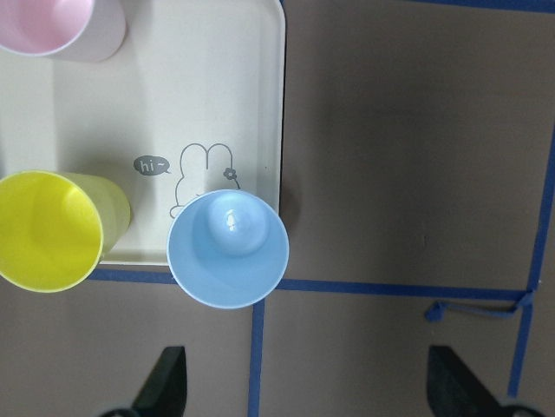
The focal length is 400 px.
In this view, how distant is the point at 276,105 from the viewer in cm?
31.2

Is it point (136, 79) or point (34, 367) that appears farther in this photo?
point (34, 367)

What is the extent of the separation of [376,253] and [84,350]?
262 millimetres

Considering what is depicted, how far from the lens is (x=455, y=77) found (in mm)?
313

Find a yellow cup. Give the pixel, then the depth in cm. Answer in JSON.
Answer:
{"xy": [52, 230], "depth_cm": 29.6}

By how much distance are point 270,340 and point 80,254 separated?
0.548 ft

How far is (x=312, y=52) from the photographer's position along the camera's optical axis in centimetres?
30.9

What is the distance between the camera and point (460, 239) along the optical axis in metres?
0.334

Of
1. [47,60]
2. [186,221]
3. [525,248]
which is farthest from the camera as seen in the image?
[525,248]

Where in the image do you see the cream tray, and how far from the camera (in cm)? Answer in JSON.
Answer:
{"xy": [217, 96], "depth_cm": 31.2}

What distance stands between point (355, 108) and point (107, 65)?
19.3 centimetres

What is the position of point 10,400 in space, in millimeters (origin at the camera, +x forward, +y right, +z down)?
(349, -235, 166)

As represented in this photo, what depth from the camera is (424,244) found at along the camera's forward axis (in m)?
0.334

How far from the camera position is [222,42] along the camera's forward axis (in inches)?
12.03

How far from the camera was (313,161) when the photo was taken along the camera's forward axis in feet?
1.057

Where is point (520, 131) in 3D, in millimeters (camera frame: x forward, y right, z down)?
(321, 193, -63)

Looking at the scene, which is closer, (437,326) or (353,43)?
(353,43)

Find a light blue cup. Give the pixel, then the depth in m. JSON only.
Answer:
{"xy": [226, 247], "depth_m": 0.325}

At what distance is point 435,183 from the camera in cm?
32.6

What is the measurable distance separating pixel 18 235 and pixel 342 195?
23.6cm
